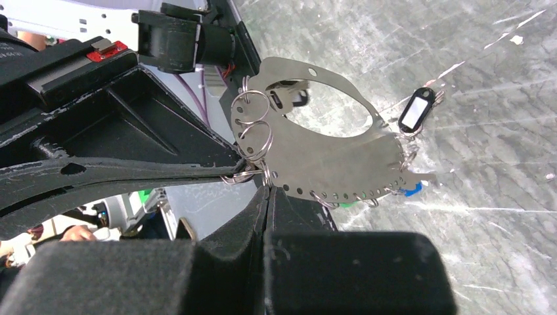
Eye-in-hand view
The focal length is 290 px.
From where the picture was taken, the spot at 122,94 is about 15.3 cm away.
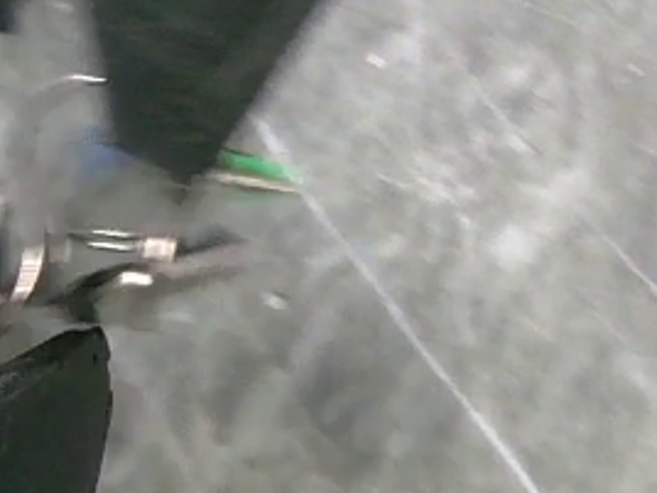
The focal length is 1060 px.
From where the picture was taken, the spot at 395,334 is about 31.8 cm away.
